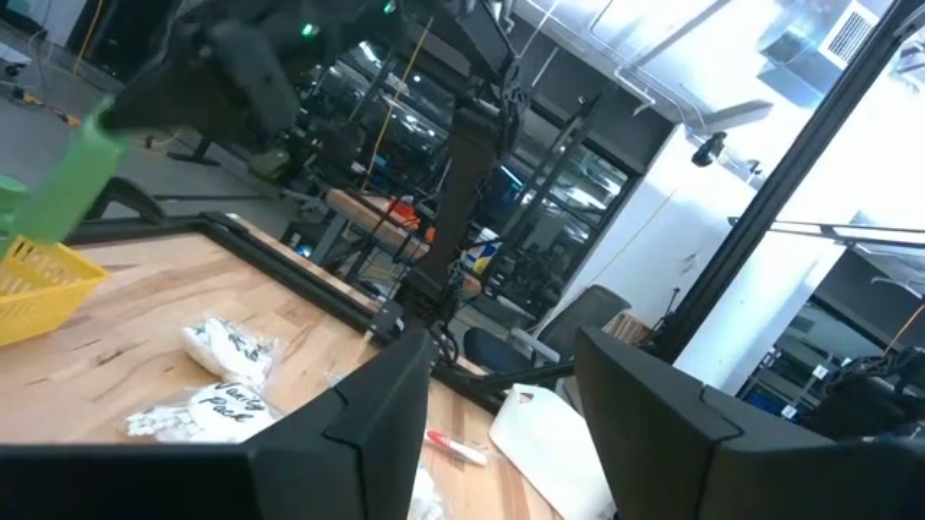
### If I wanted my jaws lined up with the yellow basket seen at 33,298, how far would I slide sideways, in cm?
left 29.9 cm

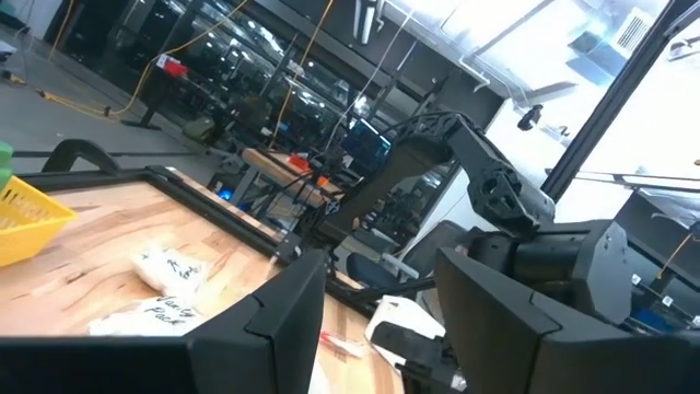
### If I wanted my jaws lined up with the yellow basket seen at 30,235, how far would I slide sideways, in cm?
left 30.9 cm

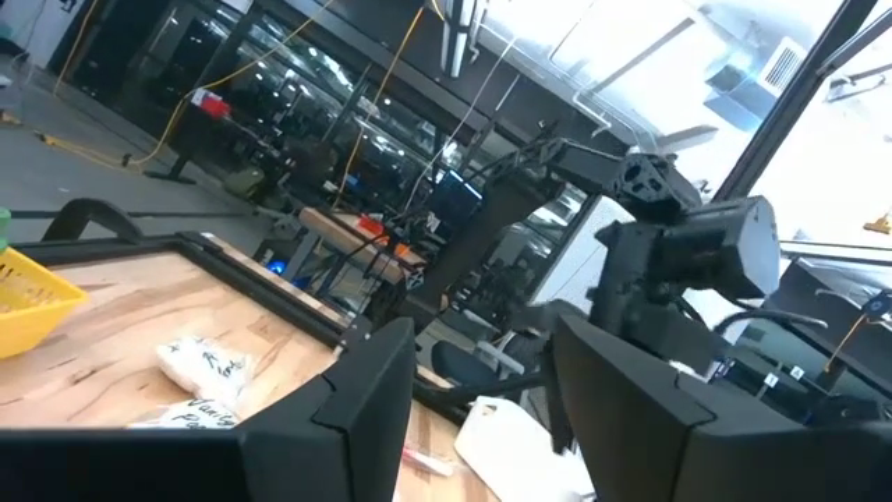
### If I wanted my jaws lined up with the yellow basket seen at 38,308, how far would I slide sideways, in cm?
left 31.1 cm

